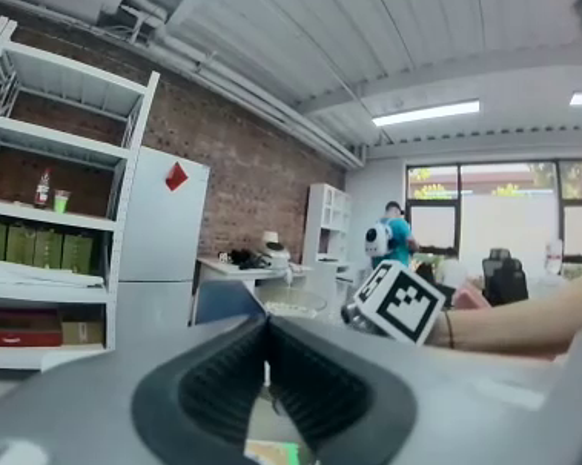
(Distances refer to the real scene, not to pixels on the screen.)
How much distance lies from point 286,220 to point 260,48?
7.027 ft

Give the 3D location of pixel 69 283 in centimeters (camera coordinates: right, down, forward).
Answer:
(-122.3, 33.2, 96.3)

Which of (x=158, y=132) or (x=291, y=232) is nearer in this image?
(x=158, y=132)

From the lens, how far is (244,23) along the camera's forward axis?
1525 millimetres

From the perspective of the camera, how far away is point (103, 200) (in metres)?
1.451

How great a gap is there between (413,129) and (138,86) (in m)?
3.770

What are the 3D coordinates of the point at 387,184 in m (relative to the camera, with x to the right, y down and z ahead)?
(1.791, -0.841, 4.114)

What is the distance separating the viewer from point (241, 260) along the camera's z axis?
6.971 ft

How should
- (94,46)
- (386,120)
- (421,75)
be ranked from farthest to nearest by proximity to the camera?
(386,120) > (421,75) > (94,46)

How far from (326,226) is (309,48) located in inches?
95.59

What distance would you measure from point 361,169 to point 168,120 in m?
3.614

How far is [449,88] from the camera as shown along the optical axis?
2.149 meters

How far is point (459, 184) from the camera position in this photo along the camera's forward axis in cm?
354.8

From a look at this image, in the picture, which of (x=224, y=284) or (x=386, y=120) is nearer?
(x=224, y=284)

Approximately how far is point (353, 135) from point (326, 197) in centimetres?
136.1

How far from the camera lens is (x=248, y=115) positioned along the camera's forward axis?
2502 millimetres

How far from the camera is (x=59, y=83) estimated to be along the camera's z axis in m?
0.846

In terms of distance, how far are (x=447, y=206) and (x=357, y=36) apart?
10.487 feet

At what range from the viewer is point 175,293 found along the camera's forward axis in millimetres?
1455

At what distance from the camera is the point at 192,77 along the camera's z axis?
1801mm

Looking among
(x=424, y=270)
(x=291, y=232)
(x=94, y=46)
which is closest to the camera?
(x=94, y=46)

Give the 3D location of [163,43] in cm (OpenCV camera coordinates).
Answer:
(-101.5, -154.7, 134.4)

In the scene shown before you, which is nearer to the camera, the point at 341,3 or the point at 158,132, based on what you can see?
the point at 341,3
